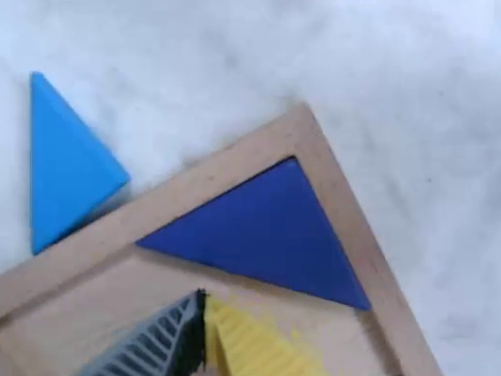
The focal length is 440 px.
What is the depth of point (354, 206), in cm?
11.7
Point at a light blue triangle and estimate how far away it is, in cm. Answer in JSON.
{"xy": [64, 165], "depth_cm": 11.2}
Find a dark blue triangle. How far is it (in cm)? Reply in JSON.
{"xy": [260, 234], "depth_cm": 11.7}
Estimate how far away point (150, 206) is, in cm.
11.6
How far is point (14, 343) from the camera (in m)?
0.126
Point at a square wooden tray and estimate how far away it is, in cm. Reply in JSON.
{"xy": [346, 198], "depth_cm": 11.6}
